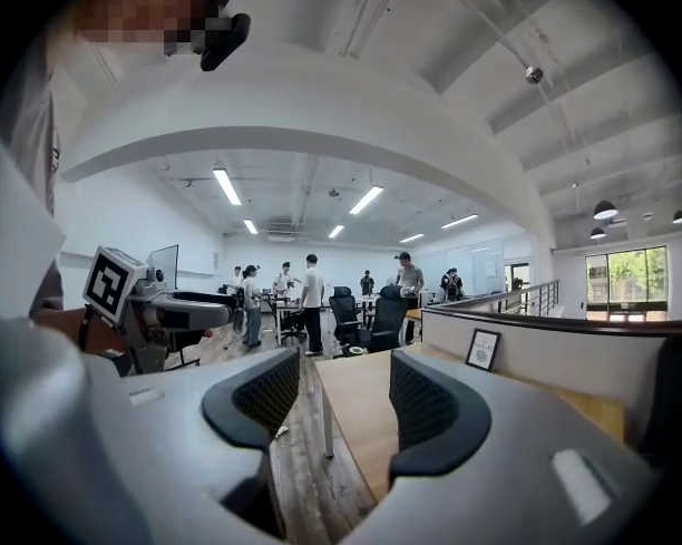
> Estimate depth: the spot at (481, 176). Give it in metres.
1.457 metres from the camera.
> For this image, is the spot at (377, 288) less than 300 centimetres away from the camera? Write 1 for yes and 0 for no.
0
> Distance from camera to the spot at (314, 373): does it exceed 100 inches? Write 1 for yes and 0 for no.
0
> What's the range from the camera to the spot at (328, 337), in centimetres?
Looks like 365.7 centimetres.
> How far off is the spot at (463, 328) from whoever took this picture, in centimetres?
84.1 centimetres from the camera.
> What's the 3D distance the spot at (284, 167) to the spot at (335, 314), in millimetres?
Looks like 2893 millimetres.
